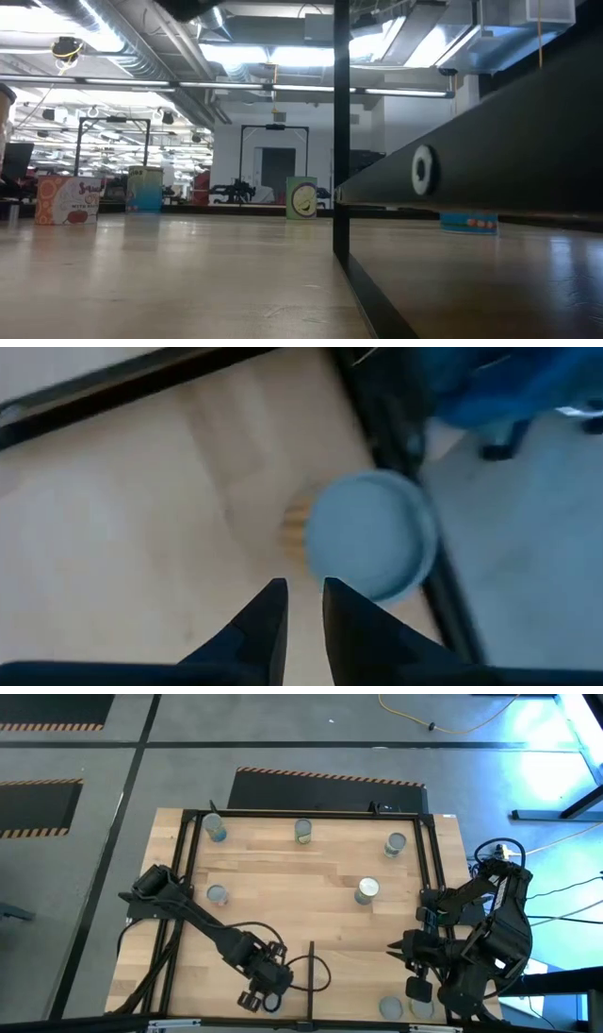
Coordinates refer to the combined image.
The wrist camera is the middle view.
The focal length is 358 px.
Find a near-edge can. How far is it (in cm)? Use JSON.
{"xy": [368, 538], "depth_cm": 17.1}
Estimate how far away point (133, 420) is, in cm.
20.4
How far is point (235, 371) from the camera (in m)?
0.213
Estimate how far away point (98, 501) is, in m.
0.203
